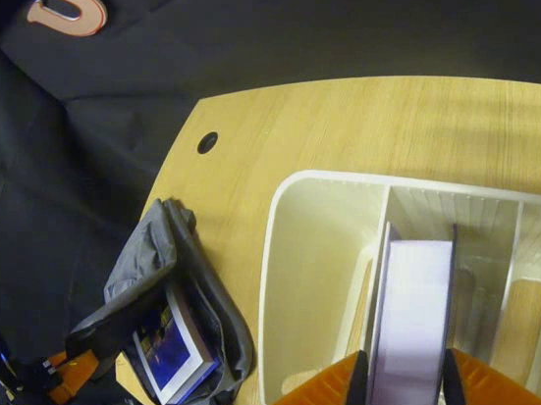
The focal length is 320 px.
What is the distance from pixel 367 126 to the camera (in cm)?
43.3

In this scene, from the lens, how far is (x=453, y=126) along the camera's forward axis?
14.00 inches

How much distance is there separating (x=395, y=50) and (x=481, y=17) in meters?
0.145

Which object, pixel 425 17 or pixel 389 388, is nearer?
pixel 389 388

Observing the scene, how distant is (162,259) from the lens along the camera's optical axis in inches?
19.56

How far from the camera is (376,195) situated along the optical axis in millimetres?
197

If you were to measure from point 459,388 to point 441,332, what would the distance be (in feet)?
0.100

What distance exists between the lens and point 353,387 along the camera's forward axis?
0.323 ft

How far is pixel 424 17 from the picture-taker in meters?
0.278

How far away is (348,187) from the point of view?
0.198m

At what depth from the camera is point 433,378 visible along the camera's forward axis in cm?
9.7

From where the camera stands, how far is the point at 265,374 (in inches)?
9.04

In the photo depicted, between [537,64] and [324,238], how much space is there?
0.366 m

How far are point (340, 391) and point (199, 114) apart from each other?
2.483 feet

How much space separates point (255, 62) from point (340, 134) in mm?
230

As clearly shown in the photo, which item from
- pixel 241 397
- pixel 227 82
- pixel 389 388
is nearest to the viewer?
pixel 389 388

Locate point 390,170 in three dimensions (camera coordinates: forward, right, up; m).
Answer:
(0.383, 0.152, 0.049)

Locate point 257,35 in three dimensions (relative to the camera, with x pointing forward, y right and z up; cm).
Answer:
(42.8, -4.7, 28.6)

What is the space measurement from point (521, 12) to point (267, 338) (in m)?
0.435

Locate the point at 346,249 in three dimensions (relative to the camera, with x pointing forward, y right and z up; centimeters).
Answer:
(31.4, 7.7, -5.5)

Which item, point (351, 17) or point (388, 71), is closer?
point (351, 17)

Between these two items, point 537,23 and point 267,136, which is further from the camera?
point 267,136

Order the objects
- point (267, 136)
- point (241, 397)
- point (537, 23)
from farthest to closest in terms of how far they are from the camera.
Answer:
point (267, 136) > point (241, 397) > point (537, 23)
